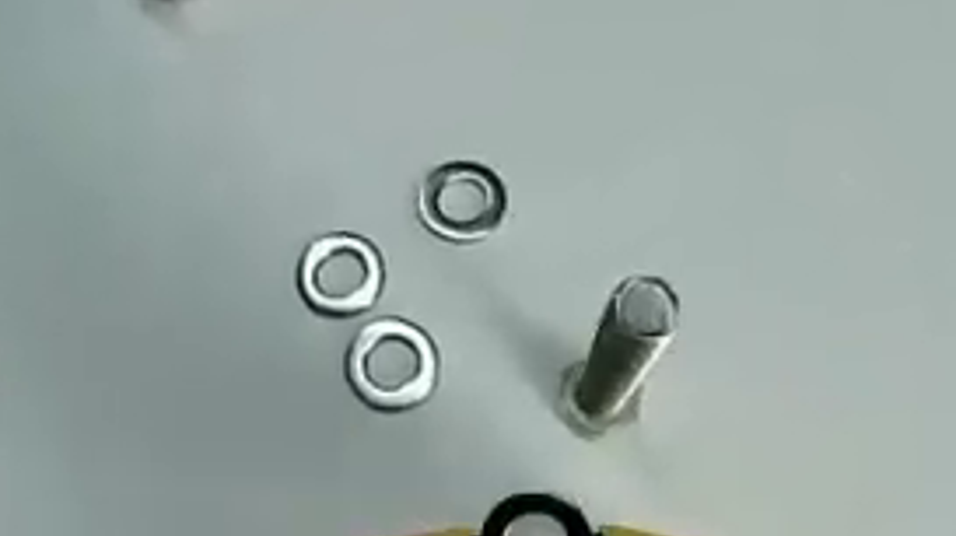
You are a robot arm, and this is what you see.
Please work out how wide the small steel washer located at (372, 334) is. 1.8 centimetres
